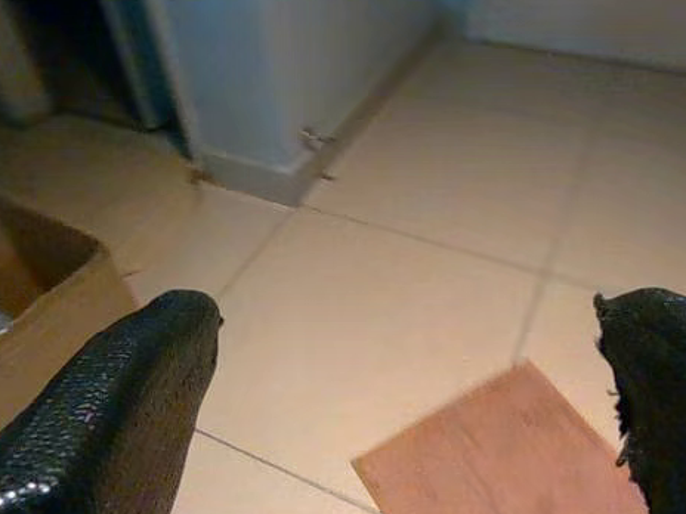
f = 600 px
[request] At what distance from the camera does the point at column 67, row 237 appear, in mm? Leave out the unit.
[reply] 870
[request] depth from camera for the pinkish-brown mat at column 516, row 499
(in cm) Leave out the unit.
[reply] 79.7
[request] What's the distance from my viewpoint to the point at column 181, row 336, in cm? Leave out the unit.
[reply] 8.2
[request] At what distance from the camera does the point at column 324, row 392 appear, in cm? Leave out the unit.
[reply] 92.7
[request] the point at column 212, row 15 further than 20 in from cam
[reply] Yes
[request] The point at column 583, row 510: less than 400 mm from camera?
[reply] No
